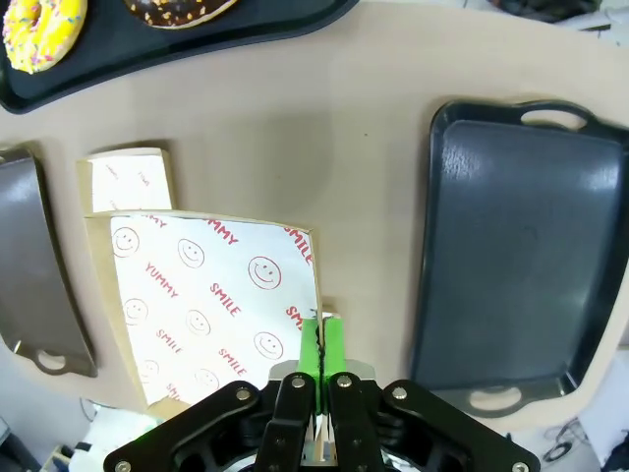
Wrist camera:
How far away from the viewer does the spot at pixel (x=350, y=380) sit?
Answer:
0.116 meters.
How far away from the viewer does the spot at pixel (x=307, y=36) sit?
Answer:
0.311 meters.
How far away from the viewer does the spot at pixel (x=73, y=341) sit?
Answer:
0.503 meters.
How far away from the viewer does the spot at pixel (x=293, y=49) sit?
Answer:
0.316 meters.
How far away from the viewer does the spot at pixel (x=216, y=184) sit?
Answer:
0.376 meters.
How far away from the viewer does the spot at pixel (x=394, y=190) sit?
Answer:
0.360 meters.
